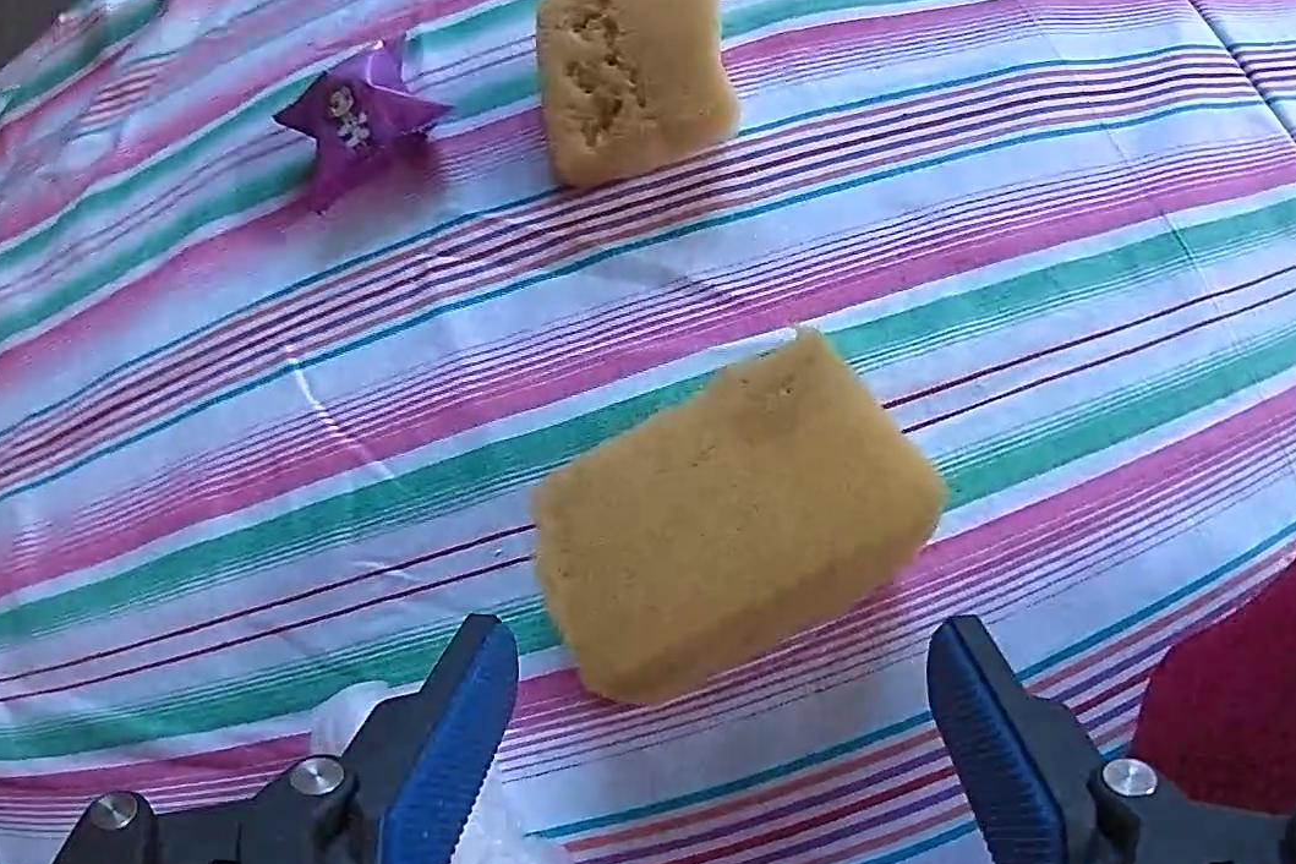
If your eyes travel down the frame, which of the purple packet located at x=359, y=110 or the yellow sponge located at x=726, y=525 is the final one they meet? the yellow sponge
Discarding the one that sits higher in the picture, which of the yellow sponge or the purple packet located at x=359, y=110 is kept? the yellow sponge
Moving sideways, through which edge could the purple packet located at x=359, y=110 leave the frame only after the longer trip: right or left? right
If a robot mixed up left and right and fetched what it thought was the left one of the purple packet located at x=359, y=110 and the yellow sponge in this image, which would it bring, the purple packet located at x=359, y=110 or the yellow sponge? the yellow sponge
